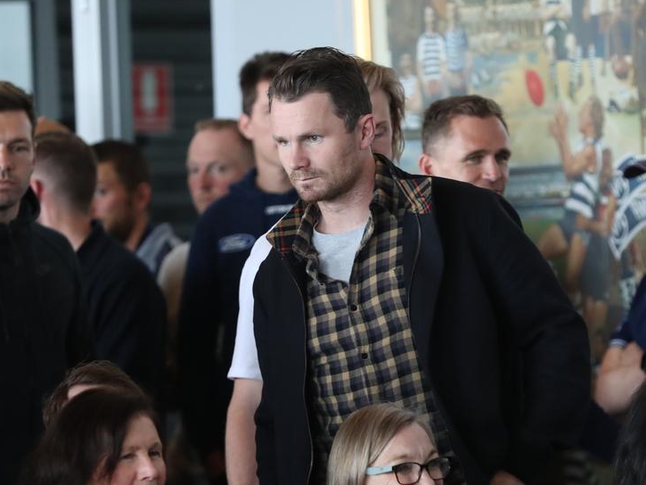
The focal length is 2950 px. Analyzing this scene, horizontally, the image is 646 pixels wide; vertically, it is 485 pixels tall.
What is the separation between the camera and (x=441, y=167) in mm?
8153

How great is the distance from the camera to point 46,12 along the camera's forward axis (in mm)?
13532

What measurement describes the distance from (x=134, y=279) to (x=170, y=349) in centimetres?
86

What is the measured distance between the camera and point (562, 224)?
1005 cm

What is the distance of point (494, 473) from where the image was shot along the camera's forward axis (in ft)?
19.3

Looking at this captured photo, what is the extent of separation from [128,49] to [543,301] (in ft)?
24.9

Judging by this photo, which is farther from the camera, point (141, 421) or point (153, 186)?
point (153, 186)

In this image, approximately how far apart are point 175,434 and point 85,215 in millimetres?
1012

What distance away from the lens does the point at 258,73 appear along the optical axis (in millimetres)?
9405

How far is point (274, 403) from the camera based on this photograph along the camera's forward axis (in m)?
6.09

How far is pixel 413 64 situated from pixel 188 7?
9.92ft

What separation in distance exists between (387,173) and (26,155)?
6.83 feet

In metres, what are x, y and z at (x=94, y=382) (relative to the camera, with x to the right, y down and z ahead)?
(-0.51, 0.31, 6.59)

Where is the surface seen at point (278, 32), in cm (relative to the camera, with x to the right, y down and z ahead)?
(-17, -79, 1120)

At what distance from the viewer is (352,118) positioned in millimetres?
5788

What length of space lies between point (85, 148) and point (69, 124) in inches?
143

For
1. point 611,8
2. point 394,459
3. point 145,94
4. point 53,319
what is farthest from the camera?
point 145,94

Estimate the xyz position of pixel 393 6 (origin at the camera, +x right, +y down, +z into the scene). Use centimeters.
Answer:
(25, -83, 1044)

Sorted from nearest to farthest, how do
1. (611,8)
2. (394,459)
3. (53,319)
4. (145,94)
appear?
1. (394,459)
2. (53,319)
3. (611,8)
4. (145,94)

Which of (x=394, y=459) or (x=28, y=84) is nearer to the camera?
(x=394, y=459)

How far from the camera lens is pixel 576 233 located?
10.0 meters

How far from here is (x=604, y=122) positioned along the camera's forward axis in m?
9.88

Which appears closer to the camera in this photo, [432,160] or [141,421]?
[141,421]
